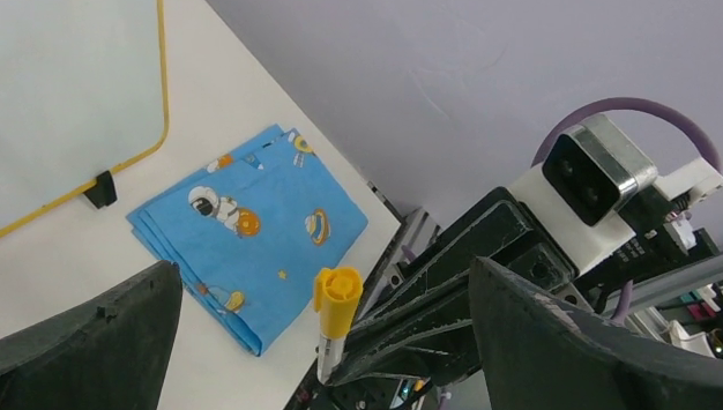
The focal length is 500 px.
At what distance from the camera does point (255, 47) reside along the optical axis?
80.6 centimetres

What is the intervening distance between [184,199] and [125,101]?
0.119 m

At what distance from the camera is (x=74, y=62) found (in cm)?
35.6

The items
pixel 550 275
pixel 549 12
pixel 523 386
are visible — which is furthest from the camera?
pixel 549 12

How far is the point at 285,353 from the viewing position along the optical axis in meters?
0.497

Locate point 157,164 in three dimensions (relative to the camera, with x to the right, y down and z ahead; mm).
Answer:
(-213, -42, 505)

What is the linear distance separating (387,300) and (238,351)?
26.0cm

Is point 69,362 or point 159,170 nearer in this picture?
point 69,362

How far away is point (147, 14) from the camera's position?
41.1 centimetres

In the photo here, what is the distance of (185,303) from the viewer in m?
0.449

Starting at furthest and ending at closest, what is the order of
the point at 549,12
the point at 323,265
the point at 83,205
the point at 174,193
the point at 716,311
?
the point at 716,311 → the point at 549,12 → the point at 323,265 → the point at 174,193 → the point at 83,205

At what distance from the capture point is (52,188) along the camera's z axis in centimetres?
37.2

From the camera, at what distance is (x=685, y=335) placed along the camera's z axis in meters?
1.332

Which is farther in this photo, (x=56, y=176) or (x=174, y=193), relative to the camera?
(x=174, y=193)

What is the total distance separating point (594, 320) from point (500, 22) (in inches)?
25.14

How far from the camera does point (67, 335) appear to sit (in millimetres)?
86

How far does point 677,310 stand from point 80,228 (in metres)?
1.440

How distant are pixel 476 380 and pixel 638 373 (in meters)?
0.676

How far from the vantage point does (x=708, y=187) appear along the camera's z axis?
0.237 meters

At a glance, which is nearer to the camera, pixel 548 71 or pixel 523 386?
pixel 523 386

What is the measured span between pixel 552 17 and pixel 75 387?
685 millimetres

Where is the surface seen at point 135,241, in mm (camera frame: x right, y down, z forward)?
(-208, 34, 444)

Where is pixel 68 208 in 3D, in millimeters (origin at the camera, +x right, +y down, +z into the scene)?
(-254, 3, 414)
